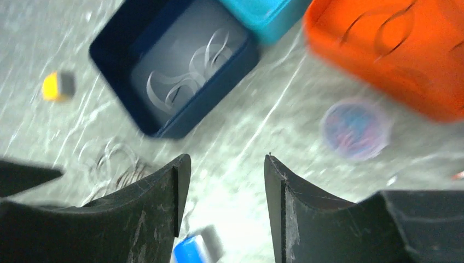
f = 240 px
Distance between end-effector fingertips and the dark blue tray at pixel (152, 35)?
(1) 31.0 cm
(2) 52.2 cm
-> (1)
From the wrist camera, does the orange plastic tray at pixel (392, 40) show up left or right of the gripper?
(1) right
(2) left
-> (1)
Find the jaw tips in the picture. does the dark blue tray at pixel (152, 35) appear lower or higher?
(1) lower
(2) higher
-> (2)
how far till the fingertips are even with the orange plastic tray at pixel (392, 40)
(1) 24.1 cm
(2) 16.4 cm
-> (2)
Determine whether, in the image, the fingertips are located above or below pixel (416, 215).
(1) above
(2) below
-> (1)
